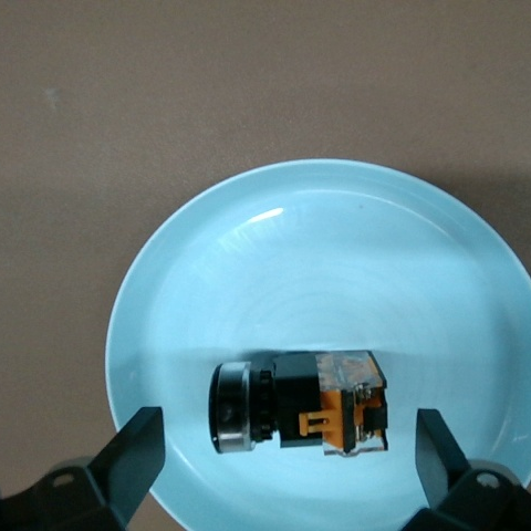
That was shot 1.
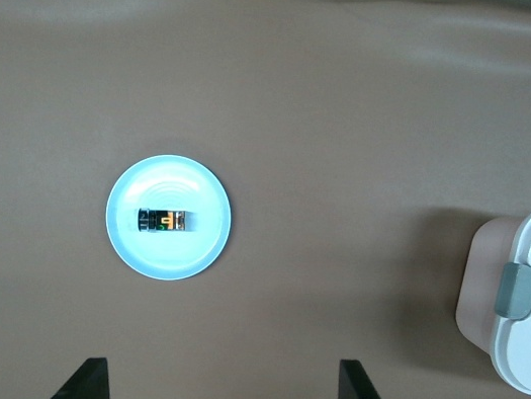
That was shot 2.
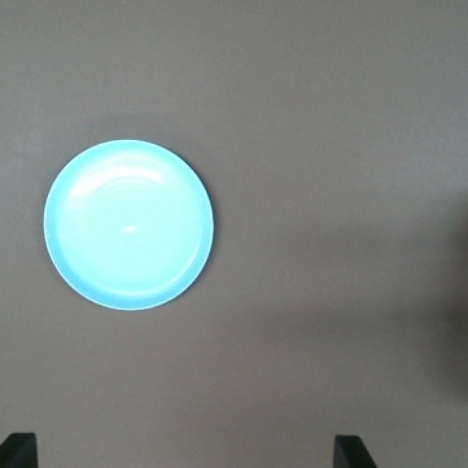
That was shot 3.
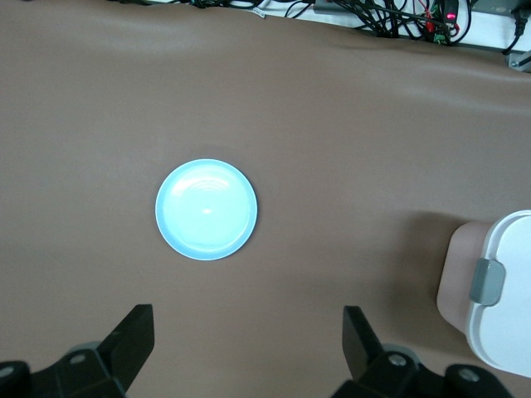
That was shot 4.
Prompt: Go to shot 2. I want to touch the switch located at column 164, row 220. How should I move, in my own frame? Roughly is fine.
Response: Left 11 cm; up 5 cm; forward 41 cm

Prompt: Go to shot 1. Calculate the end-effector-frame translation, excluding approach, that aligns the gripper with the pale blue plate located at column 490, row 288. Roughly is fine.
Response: Right 8 cm; up 5 cm

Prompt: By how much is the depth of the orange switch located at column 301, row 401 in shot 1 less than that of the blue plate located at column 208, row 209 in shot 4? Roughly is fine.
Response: 44 cm

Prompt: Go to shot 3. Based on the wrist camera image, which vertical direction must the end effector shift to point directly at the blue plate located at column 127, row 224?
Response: Up

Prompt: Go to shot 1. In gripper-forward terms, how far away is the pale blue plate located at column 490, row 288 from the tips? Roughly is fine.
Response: 1 cm

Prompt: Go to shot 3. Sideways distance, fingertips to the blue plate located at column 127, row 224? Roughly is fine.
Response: Left 9 cm

